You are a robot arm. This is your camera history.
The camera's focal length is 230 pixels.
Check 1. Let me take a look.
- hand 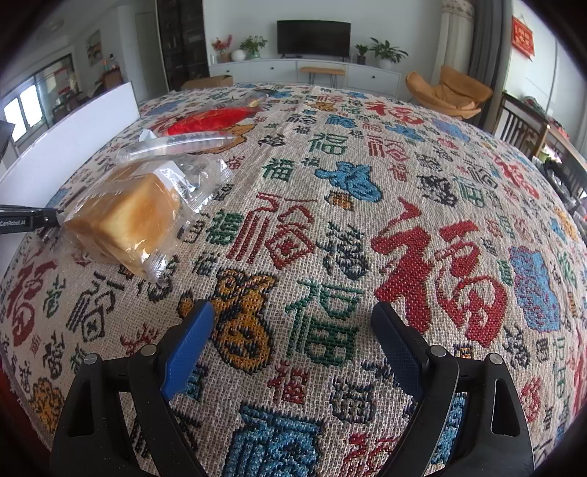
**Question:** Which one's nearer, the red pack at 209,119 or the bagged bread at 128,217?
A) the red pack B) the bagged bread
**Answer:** B

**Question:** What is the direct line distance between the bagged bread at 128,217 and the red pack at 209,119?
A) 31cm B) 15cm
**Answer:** B

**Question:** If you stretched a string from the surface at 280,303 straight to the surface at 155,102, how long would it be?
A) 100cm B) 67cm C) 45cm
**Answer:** B

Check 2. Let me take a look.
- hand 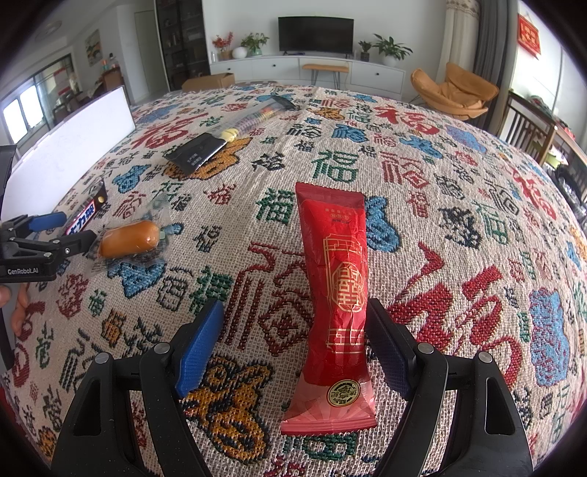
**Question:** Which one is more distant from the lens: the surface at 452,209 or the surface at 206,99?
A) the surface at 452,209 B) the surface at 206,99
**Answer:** B

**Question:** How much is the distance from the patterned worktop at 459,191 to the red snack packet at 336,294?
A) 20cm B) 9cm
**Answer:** A

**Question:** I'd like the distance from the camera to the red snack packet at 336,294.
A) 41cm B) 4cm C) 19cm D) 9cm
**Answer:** D

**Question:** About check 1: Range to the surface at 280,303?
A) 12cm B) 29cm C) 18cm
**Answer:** A

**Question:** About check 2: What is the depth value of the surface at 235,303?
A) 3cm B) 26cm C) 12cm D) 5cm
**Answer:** C

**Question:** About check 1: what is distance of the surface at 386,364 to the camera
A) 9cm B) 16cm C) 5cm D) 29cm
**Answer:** A

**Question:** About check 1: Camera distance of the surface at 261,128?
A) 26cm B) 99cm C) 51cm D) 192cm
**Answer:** A

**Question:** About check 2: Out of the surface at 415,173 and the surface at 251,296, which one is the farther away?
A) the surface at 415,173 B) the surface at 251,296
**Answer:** A

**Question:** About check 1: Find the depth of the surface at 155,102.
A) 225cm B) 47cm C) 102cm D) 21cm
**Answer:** B

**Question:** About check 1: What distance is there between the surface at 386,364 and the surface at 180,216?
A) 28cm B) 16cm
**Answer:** B

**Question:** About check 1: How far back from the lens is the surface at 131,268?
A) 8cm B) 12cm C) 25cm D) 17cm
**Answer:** B

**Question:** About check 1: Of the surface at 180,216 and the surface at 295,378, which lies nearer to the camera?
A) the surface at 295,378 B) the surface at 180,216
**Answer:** A

